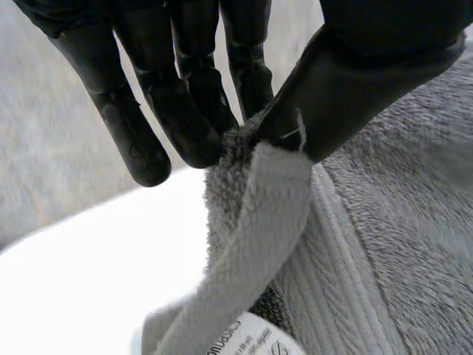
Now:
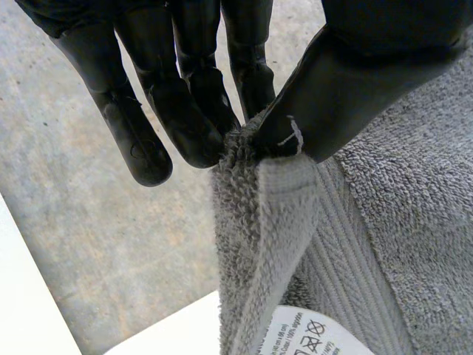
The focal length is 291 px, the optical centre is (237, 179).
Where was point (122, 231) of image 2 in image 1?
[31, 100]
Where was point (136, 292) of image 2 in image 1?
[55, 176]
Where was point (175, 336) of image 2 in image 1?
[98, 223]
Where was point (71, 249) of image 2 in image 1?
out of view
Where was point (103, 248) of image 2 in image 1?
[5, 119]
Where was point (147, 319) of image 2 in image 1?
[70, 208]
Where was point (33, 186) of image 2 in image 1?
out of view
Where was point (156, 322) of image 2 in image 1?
[81, 212]
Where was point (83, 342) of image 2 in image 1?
out of view
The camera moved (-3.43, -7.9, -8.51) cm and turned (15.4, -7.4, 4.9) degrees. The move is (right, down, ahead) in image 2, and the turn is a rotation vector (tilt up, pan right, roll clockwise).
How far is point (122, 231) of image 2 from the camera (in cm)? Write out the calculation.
In image 1: (31, 100)
Lens distortion: small
With the camera's turn undone = (31, 100) rotated by (-15.4, 7.4, -4.9) degrees = (85, 197)
Disparity in x = 85 - 122 = -37 px
Pixels from centre = 85 - 237 = -152 px
Depth = (focal length · move right - pixels from centre · move ahead) / disparity = (291 · (-3.43) - (-152) · (-8.51)) / (-37) = (-998.13 - 1293.52) / (-37) = -2291.65 / (-37) = 61.9 cm
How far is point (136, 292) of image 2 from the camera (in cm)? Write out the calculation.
In image 1: (55, 176)
Lens distortion: small
With the camera's turn undone = (55, 176) rotated by (-15.4, 7.4, -4.9) degrees = (101, 267)
Disparity in x = 101 - 136 = -35 px
Pixels from centre = 101 - 237 = -136 px
Depth = (focal length · move right - pixels from centre · move ahead) / disparity = (291 · (-3.43) - (-136) · (-8.51)) / (-35) = (-998.13 - 1157.36) / (-35) = -2155.49 / (-35) = 61.6 cm
